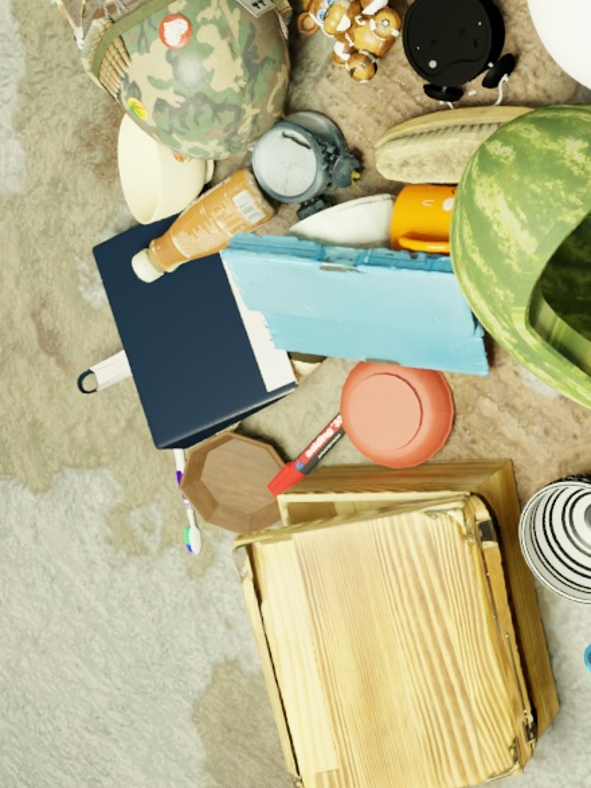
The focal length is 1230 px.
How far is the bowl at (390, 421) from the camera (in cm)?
123.0
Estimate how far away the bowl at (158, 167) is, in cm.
128.0
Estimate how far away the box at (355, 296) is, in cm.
115.2
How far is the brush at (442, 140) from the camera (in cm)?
111.5
